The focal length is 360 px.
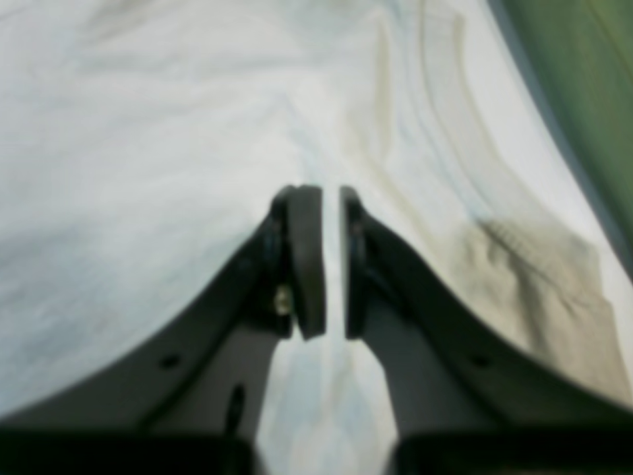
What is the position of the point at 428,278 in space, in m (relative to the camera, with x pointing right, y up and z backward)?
(0.025, -0.009, -0.078)

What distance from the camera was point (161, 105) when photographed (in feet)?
0.69

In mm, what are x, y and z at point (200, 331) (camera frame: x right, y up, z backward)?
(-21, -17, -67)

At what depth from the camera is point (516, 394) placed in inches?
2.01

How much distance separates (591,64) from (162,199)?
241 mm

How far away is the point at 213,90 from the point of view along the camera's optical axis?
0.21m

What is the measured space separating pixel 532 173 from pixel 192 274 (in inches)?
7.24

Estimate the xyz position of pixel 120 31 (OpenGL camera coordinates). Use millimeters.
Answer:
(-118, 124, -221)

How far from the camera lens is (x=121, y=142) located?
0.692ft

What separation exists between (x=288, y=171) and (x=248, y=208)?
0.095 feet

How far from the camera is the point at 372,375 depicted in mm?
176

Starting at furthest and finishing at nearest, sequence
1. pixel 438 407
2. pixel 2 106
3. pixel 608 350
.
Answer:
pixel 2 106
pixel 608 350
pixel 438 407

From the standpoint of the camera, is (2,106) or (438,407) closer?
(438,407)

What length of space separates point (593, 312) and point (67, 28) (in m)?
0.34

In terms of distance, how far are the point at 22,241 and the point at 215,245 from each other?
0.377 ft

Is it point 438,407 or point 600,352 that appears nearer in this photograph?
point 438,407

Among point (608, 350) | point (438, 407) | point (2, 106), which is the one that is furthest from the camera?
point (2, 106)

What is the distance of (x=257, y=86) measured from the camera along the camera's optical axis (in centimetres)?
20.5

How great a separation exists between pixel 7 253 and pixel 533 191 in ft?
0.95

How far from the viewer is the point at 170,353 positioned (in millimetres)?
62

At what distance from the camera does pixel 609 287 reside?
0.17m

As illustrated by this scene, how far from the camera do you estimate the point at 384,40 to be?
0.652 feet
